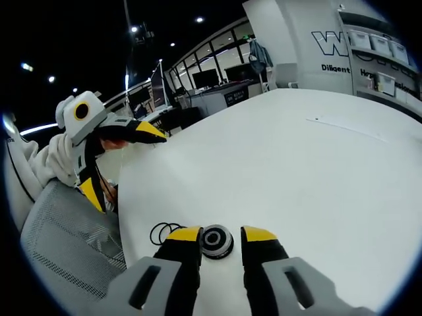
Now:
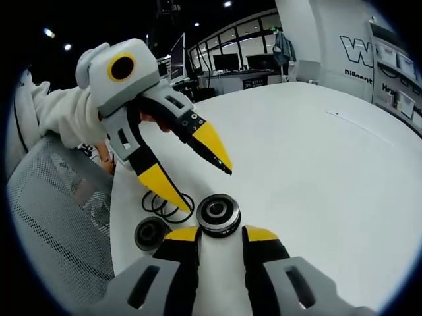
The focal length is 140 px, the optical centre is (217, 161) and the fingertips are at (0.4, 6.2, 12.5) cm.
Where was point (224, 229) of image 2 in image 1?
[220, 253]
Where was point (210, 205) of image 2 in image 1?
[207, 235]
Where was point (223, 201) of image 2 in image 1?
[218, 231]
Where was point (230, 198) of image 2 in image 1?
[223, 228]
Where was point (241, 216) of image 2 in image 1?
[234, 237]
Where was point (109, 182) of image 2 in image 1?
[115, 219]
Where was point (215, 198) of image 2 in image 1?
[210, 229]
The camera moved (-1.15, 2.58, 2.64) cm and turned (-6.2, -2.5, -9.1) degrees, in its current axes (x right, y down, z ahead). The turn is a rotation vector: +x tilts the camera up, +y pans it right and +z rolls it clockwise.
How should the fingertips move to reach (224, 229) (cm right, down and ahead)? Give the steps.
Same point in image 1: (220, 253)
Lens distortion: too large to triangulate
Estimated depth ≈ 11.4 cm
Right of the camera ≈ 0.6 cm
Down from the camera ≈ 6.0 cm
From the fingertips = (right, down, depth) - fingertips = (0.6, 6.0, 11.4) - (0.4, 6.2, 12.5) = (0.2, -0.2, -1.1) cm
Between the fingers? yes
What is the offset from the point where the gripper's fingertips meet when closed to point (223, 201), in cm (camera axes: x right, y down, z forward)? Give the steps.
Same point in image 1: (218, 231)
Lens distortion: too large to triangulate
Estimated depth ≈ 13.3 cm
Right of the camera = (x - centre x) · depth / focal length = (223 - 217) · 13.3 / 140 = 0.6 cm
Down from the camera = (y - centre y) · depth / focal length = (201 - 161) · 13.3 / 140 = 3.8 cm
From the fingertips = (right, down, depth) - fingertips = (0.6, 3.8, 13.3) - (0.4, 6.2, 12.5) = (0.2, -2.4, 0.8) cm
Between the fingers? no
